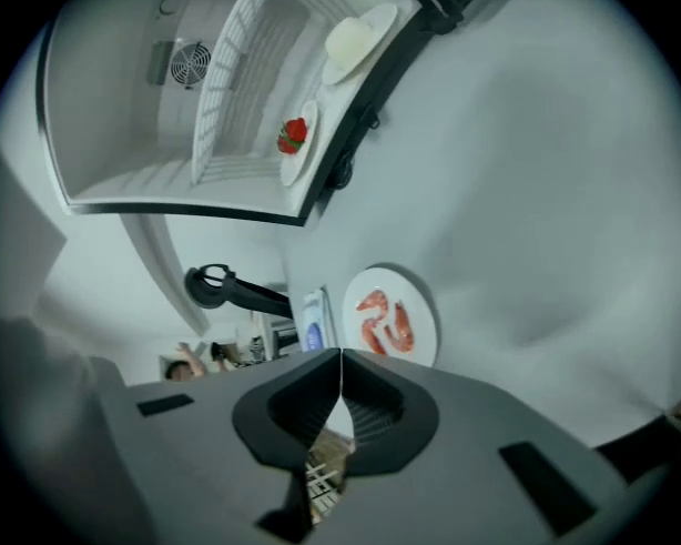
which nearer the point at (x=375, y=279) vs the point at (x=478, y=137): The point at (x=478, y=137).
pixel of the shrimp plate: (x=389, y=318)
